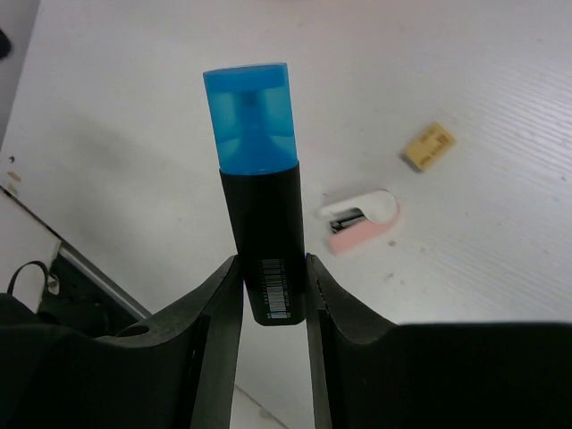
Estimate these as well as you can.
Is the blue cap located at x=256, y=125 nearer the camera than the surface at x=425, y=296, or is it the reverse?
blue cap located at x=256, y=125

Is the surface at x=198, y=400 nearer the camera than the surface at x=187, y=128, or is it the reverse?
surface at x=198, y=400

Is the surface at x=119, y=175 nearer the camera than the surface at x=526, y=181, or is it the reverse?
surface at x=526, y=181

